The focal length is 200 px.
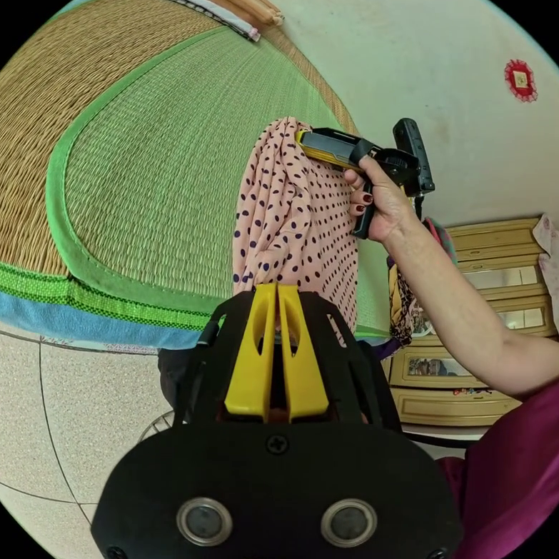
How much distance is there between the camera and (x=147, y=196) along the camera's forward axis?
173mm

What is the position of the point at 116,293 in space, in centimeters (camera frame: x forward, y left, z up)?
(14.3, 14.4, -1.0)

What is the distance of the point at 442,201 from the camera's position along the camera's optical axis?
1631mm

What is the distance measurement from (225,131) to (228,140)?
0.065 feet

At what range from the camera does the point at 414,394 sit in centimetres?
194.7

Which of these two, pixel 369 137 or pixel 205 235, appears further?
pixel 369 137

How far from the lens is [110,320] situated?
15.2 centimetres

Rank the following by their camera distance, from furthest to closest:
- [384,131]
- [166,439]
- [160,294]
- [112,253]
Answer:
[384,131] > [160,294] > [112,253] > [166,439]

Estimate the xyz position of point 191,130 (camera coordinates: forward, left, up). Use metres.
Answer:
(0.222, 0.122, 0.211)

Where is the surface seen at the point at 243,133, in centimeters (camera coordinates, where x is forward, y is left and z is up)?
(30.5, 6.5, 26.4)

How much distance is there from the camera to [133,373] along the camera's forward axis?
0.69m

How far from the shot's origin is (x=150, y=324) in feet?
0.55

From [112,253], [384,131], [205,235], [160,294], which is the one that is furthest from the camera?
[384,131]

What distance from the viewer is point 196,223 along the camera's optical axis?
0.718ft

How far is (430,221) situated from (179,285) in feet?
7.54

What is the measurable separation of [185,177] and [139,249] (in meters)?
0.11

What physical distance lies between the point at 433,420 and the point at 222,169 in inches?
122.08

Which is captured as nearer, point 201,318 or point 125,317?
point 125,317

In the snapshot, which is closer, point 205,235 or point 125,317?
point 125,317

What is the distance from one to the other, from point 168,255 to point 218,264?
0.205 feet

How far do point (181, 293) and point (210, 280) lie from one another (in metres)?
0.04

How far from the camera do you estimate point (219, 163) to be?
25.6 cm

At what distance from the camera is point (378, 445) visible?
42 mm
